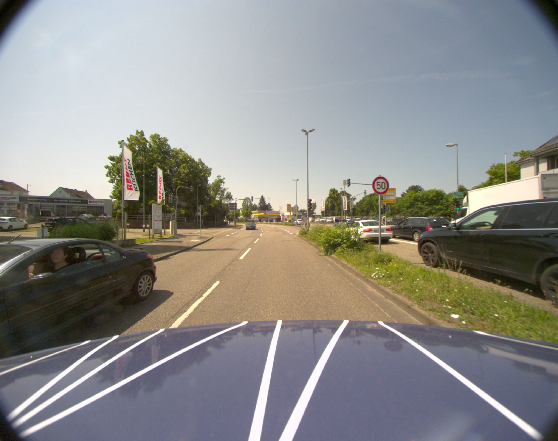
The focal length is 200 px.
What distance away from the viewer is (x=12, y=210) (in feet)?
164

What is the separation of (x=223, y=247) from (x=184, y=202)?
37537mm

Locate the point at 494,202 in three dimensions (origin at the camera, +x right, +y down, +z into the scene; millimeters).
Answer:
(12567, -1199, 11503)

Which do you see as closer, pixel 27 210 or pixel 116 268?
pixel 116 268

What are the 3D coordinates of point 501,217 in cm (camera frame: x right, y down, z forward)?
(435, -11, 386)

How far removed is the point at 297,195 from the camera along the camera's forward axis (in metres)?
43.2

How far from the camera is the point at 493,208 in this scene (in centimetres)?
1153

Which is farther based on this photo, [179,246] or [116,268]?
[179,246]

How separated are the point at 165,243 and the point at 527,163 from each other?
1536 inches

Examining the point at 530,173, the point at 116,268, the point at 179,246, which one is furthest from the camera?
the point at 530,173

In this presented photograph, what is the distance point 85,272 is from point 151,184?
152 ft

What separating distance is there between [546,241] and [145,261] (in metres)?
7.11

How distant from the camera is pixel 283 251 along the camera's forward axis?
33.8 ft

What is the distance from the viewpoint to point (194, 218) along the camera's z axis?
4911cm

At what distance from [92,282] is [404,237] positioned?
14088 mm

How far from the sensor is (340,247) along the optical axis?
8.01 metres

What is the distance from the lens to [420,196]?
51.8 m

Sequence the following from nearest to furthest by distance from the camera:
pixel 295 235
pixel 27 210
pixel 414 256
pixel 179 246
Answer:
pixel 414 256 → pixel 179 246 → pixel 295 235 → pixel 27 210

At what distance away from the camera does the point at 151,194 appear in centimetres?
4005

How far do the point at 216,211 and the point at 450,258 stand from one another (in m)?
51.2

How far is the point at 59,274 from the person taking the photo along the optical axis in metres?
2.91

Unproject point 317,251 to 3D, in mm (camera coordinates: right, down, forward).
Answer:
(1850, 1439, 9689)

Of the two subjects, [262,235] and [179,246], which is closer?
[179,246]
